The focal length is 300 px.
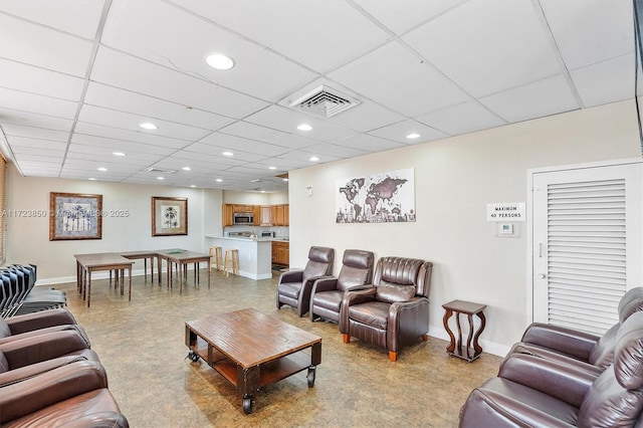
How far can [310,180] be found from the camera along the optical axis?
18.5ft

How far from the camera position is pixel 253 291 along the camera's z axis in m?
6.27

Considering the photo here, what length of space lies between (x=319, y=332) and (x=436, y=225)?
2.04 metres

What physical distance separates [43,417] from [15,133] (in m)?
3.37

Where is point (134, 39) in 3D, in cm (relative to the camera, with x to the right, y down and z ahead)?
(-101, -94, 165)

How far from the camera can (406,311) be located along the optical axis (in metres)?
3.29

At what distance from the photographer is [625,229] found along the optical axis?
2.59m

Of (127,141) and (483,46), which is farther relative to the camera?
(127,141)

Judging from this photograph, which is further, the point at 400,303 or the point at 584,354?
the point at 400,303

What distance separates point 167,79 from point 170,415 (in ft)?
8.02

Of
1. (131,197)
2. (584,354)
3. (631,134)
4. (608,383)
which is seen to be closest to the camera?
(608,383)

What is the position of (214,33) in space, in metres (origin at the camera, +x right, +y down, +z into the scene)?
(-0.56, -0.95, 1.60)

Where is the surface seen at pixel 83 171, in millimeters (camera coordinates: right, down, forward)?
(-4709, -846, 6039)

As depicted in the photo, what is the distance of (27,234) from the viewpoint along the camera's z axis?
6781 mm

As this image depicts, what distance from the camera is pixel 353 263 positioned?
4.57 m

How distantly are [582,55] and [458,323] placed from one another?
2.55 m

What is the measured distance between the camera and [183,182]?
7.80 m

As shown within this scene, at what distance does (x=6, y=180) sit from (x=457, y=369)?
8.95 m

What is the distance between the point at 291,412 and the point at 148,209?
304 inches

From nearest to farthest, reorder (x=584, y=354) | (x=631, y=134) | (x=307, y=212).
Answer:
(x=584, y=354) < (x=631, y=134) < (x=307, y=212)

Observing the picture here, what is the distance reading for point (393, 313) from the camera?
3.18 m

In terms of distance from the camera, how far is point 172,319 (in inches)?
177
